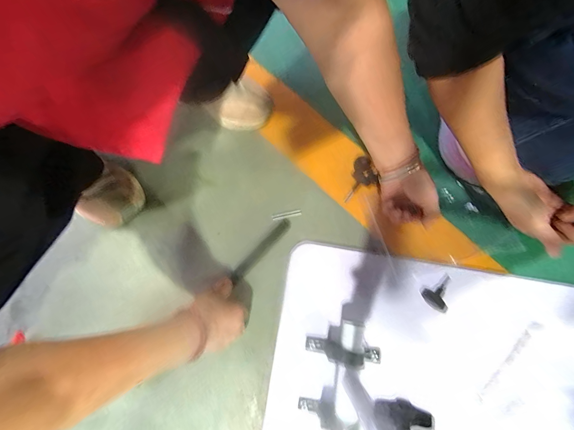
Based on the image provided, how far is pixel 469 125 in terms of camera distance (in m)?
0.32

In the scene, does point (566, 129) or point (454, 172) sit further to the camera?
point (454, 172)

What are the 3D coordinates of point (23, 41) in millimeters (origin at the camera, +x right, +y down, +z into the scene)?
(-141, -93, 150)

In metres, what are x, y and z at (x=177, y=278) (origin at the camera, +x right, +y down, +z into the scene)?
(-0.181, 0.105, 0.463)

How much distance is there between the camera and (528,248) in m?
0.45

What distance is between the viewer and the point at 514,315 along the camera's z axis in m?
0.42

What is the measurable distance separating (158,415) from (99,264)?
0.26 metres

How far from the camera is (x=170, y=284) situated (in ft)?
1.51

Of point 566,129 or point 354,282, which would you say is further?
point 354,282

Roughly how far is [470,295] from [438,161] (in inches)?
9.06

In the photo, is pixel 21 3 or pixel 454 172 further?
pixel 454 172

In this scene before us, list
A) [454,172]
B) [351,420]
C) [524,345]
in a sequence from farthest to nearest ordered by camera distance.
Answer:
[454,172] → [524,345] → [351,420]

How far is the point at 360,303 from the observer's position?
437 millimetres

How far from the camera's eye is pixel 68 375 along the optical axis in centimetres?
20.8

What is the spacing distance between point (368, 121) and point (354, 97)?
3.8cm

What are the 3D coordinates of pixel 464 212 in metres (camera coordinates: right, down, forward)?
(0.301, -0.004, 0.480)

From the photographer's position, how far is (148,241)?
0.48 metres

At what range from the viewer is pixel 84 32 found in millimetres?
170

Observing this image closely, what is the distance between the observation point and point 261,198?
1.633ft

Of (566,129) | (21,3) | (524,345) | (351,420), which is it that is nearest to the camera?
(21,3)

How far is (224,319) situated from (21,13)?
331 mm

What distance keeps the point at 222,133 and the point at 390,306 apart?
410 mm
